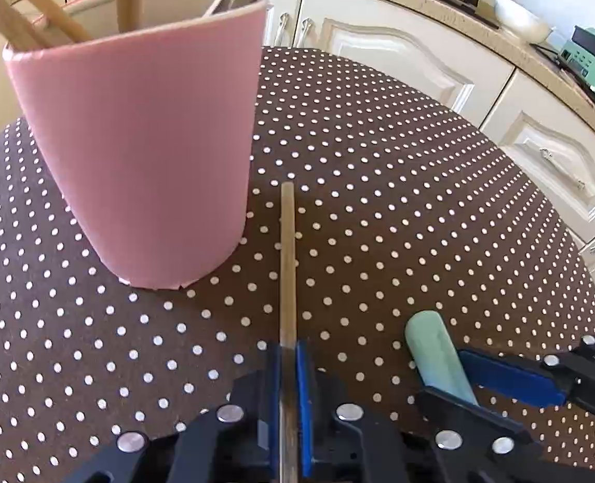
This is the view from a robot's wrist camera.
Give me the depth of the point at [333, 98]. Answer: Roughly 9.6 inches.
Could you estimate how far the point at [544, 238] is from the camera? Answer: I'd say 8.2 inches.
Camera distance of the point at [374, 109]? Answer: The point at [374, 109] sits about 9.8 inches away.
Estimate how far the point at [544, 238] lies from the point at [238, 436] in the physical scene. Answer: It comes to 10.6 inches.
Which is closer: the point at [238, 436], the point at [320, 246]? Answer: Looks like the point at [238, 436].
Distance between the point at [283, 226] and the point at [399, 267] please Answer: It comes to 2.5 inches.
